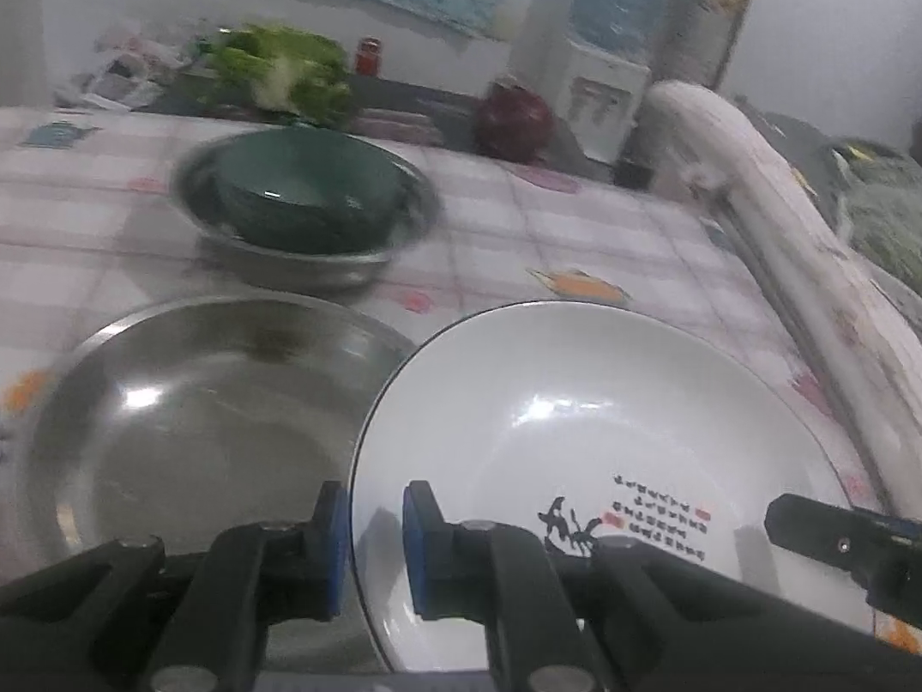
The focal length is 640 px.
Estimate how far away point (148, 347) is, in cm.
28.6
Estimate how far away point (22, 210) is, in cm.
40.4
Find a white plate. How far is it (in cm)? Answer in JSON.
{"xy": [592, 448], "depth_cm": 20.6}
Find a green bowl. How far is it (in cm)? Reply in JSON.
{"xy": [304, 191], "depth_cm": 36.3}
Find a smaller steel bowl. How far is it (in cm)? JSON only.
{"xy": [283, 259], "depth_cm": 33.5}
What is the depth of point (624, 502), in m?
0.195
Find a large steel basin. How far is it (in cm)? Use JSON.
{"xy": [189, 422], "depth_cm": 29.0}
